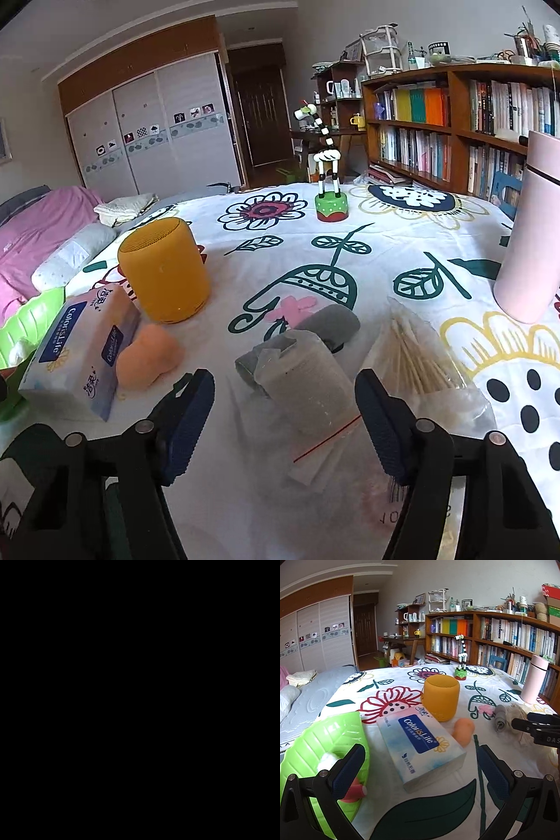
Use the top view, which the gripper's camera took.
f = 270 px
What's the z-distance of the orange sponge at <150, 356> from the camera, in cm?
Roughly 16.6 centimeters.
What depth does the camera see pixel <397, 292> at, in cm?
Roughly 21.6 centimeters.
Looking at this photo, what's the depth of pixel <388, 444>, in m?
Roughly 0.067 meters.
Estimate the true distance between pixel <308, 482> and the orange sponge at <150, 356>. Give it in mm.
Roughly 133 millimeters.
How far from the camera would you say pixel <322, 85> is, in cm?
Roughly 194.7 centimeters.
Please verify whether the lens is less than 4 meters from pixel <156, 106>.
Yes.
